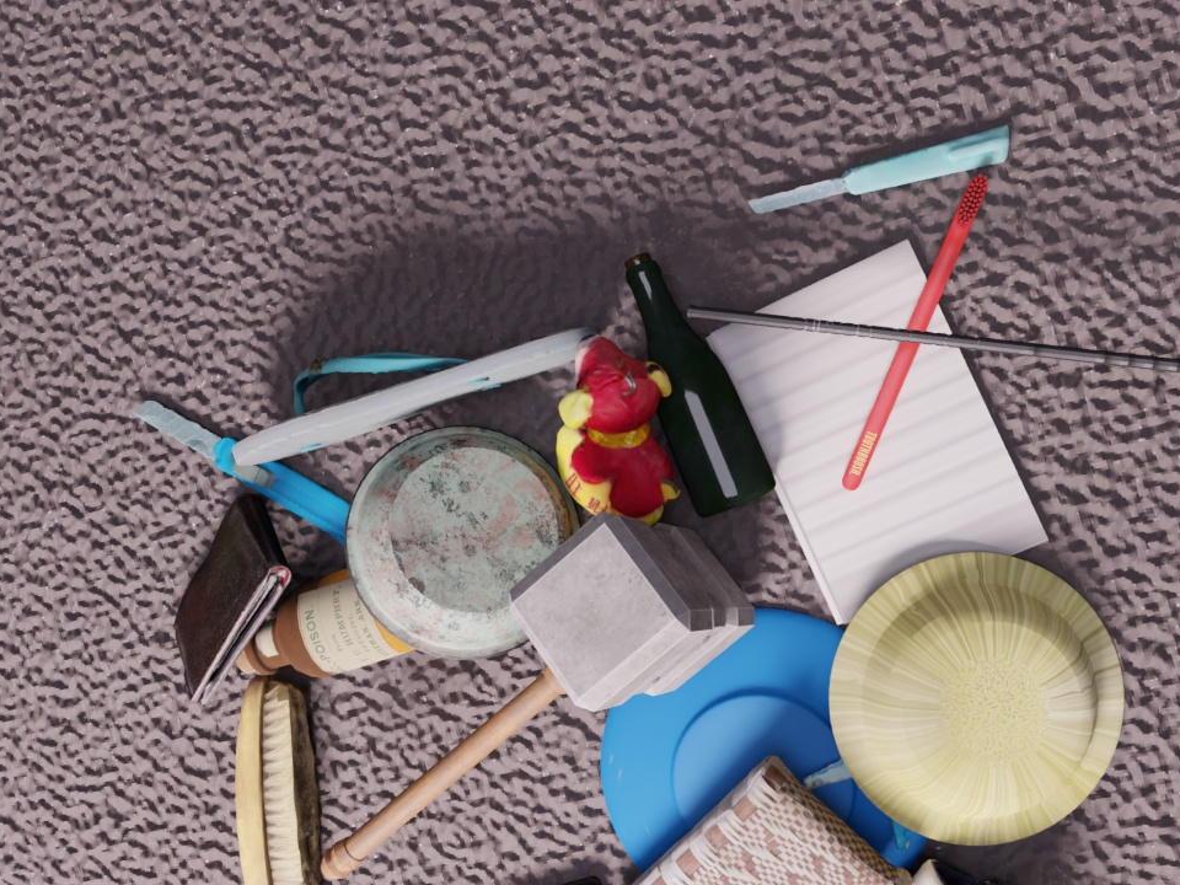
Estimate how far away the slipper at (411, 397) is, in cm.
74.5
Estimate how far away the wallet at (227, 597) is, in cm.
78.8
